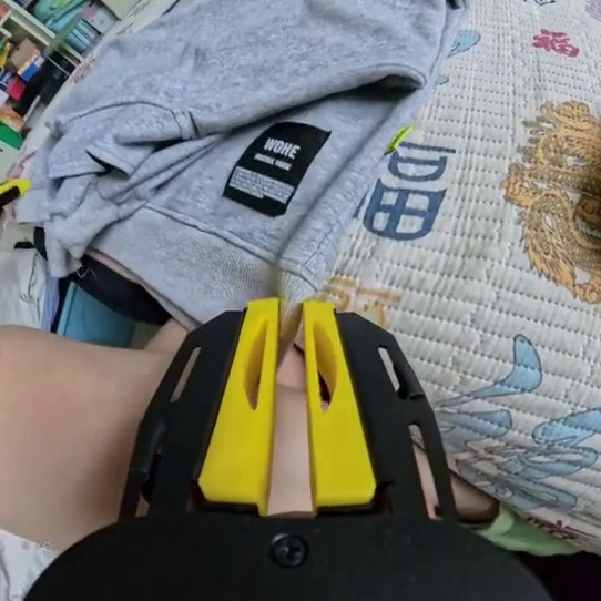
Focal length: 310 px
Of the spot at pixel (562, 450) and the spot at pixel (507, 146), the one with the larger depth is the spot at pixel (507, 146).
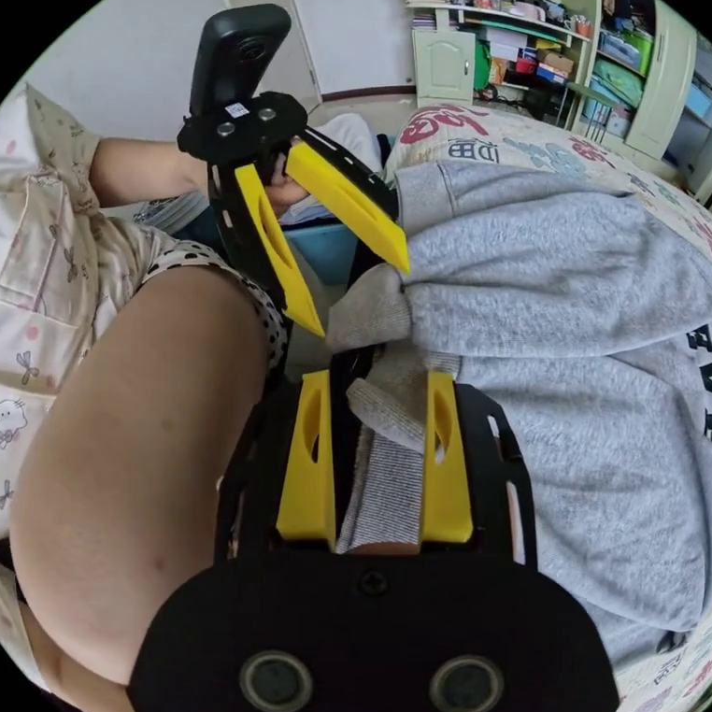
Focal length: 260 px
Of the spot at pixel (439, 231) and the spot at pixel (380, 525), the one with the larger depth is the spot at pixel (439, 231).
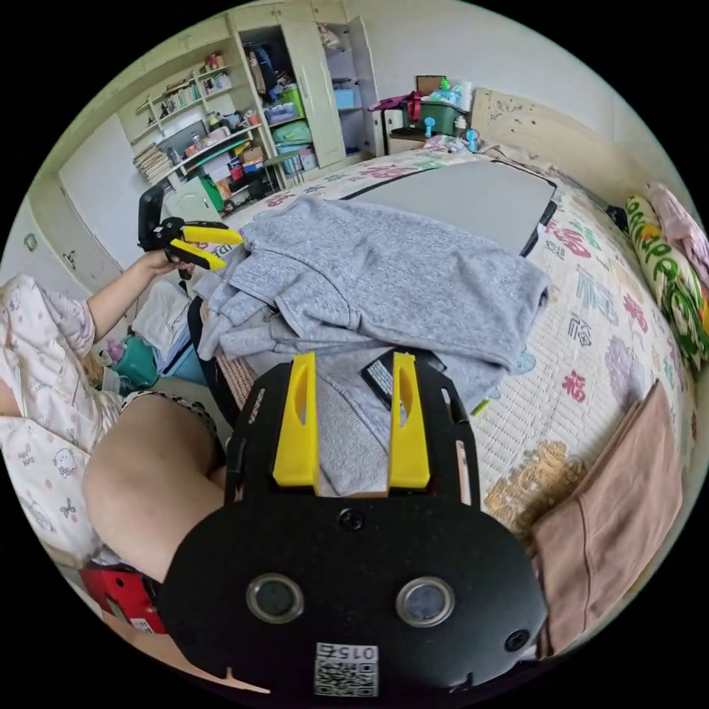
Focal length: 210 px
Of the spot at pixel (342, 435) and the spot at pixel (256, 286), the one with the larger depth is the spot at pixel (256, 286).
